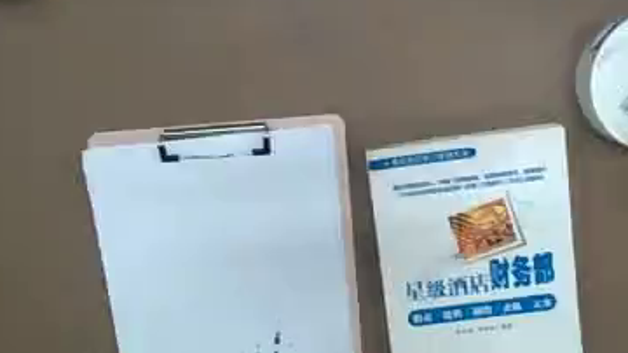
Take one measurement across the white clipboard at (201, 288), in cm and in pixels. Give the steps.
Real span ~ 22.4 cm
Edges: (108, 296), (355, 276)
Span in the image = sqrt((355 - 108)**2 + (296 - 276)**2) = 248 px
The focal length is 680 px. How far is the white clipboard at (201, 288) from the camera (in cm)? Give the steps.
Distance = focal length * real span / span in the image = 680 * 22.4 / 248 = 61.4 cm
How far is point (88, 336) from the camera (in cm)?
62.0
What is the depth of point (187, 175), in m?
0.585
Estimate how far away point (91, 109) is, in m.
0.581
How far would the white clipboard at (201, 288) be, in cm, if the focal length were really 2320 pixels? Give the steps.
Distance = focal length * real span / span in the image = 2320 * 22.4 / 248 = 209.5 cm
